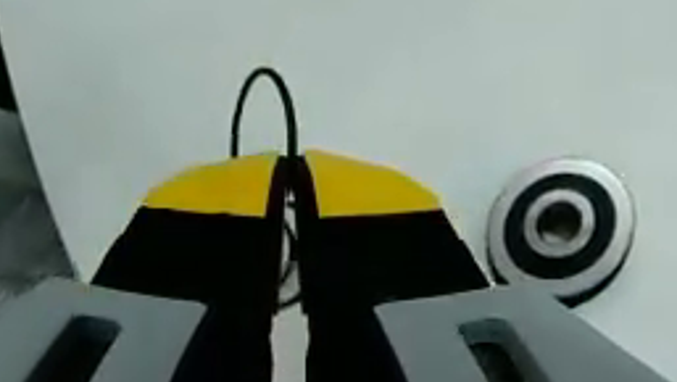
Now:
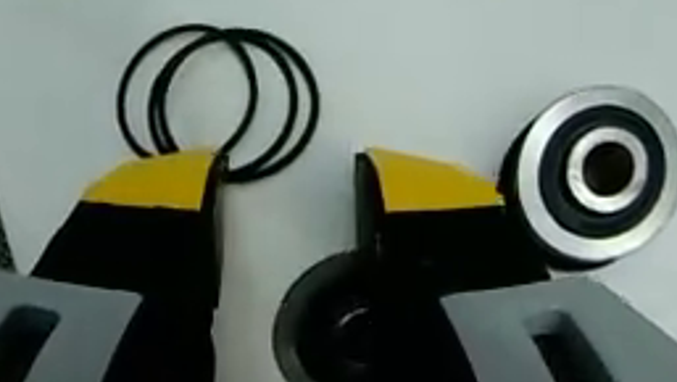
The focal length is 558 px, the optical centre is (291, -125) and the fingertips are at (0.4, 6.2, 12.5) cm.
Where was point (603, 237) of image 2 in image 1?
[557, 277]
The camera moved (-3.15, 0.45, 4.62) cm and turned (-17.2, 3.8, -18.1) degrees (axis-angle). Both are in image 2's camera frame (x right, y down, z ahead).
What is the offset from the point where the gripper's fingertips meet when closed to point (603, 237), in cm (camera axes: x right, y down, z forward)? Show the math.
In image 1: (557, 277)
Lens distortion: too large to triangulate
Estimated depth ≈ 8.6 cm
Right of the camera ≈ 6.6 cm
Down from the camera ≈ 7.7 cm
Offset = (right, down, depth) - fingertips = (6.6, 7.7, 8.6) - (0.4, 6.2, 12.5) = (6.2, 1.5, -3.9) cm
Between the fingers? no
